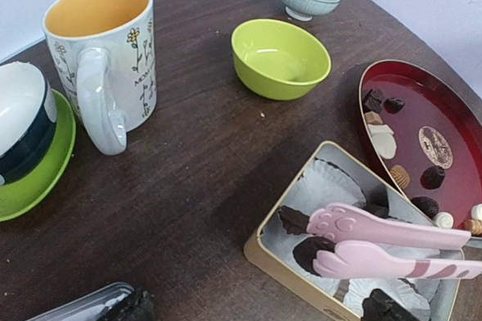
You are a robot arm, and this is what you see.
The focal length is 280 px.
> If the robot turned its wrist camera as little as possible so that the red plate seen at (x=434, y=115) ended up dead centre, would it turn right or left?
right
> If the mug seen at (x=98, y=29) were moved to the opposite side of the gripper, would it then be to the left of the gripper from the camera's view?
no
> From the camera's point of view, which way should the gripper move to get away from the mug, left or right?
right
